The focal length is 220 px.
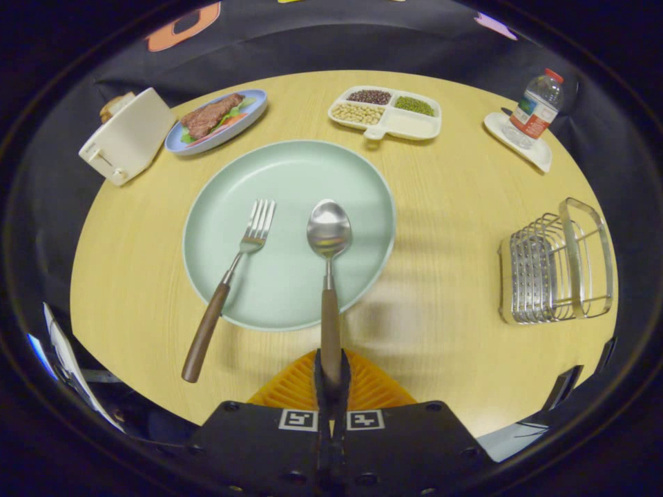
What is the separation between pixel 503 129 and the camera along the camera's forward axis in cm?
24.3

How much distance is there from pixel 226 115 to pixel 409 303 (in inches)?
16.83

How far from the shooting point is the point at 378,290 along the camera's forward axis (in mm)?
184

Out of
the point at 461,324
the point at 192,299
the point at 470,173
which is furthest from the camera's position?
the point at 470,173

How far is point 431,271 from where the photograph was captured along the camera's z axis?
18.7 centimetres

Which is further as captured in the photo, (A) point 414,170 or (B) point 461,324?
(A) point 414,170

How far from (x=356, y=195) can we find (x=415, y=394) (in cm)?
22.4

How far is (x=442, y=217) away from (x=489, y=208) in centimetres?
7.0

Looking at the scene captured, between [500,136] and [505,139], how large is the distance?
1.1cm

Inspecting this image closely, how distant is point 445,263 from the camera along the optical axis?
188mm

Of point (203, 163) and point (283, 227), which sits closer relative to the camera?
point (283, 227)

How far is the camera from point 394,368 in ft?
0.517

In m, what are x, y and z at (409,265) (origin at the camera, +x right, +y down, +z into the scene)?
(0.070, 0.017, 0.190)

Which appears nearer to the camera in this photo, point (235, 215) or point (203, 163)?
point (235, 215)

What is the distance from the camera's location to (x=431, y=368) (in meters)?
0.154

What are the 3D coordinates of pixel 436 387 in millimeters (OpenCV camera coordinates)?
(94, 144, 145)

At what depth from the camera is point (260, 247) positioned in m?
0.200

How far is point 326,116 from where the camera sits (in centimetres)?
28.3

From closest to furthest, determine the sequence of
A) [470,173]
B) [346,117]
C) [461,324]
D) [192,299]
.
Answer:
[461,324]
[192,299]
[470,173]
[346,117]

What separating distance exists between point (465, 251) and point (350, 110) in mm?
272

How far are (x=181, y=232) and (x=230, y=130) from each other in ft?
0.577

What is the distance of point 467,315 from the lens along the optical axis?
0.549 ft

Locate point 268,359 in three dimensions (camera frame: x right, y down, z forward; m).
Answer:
(-0.057, 0.113, 0.168)
